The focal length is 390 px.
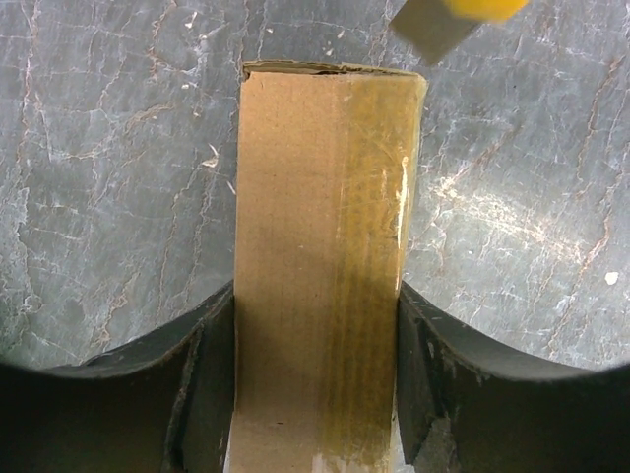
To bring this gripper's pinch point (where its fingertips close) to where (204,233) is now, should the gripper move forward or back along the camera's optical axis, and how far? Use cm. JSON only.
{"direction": "forward", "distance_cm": 6.2}

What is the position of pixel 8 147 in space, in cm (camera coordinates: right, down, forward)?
(-17.2, -4.9, 20.9)

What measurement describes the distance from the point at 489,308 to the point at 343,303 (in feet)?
0.419

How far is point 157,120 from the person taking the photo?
206 mm

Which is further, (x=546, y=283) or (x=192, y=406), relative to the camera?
(x=546, y=283)

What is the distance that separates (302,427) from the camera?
12.2 centimetres

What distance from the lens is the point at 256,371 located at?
122 millimetres

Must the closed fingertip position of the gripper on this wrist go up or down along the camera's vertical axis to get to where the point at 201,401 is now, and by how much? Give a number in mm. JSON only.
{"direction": "down", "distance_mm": 20}

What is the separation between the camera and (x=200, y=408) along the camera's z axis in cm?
9.1

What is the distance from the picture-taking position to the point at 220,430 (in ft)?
0.359

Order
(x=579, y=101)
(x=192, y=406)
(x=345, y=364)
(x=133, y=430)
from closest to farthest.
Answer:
(x=133, y=430), (x=192, y=406), (x=345, y=364), (x=579, y=101)

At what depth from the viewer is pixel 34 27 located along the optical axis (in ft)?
0.666

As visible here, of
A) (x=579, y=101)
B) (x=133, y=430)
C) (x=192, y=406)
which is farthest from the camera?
(x=579, y=101)

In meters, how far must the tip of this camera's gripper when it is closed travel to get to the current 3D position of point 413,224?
0.082

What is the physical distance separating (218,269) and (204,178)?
5.0 cm

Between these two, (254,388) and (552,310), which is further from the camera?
(552,310)

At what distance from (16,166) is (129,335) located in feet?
0.368

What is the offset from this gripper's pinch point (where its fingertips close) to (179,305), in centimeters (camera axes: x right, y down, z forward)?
(-7.7, 1.9, 6.6)

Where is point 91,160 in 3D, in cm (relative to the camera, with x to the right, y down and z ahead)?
(-12.6, -4.2, 20.9)

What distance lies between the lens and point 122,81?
204mm

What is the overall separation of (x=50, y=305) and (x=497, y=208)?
254 millimetres

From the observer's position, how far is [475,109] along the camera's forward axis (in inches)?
7.90

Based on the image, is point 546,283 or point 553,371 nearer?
point 553,371

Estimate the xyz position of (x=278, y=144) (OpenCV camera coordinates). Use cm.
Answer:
(-1.3, -2.8, 11.5)

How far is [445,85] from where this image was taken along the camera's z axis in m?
0.200

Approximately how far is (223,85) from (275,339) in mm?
144

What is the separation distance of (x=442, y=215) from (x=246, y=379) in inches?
5.30
